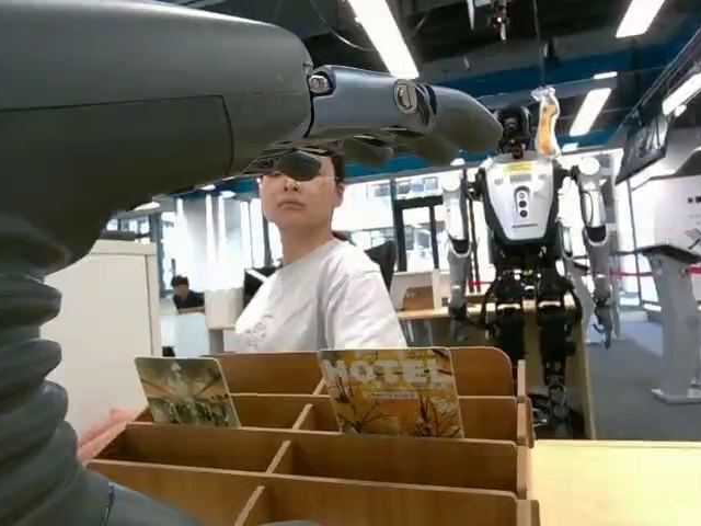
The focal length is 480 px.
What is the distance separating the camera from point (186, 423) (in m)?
0.23

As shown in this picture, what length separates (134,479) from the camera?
8.25 inches

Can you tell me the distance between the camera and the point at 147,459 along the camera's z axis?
0.767 ft

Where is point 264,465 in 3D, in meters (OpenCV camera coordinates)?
(-0.038, 0.089, 0.210)

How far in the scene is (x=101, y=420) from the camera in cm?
51.8

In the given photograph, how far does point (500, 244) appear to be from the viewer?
63.36 inches

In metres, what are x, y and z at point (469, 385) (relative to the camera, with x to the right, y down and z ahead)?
(0.057, 0.058, 0.224)

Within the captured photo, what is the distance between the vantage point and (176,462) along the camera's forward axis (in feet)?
0.75

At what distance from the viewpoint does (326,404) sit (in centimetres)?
22.4

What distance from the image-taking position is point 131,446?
0.24 meters

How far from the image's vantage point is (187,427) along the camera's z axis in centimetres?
22.3
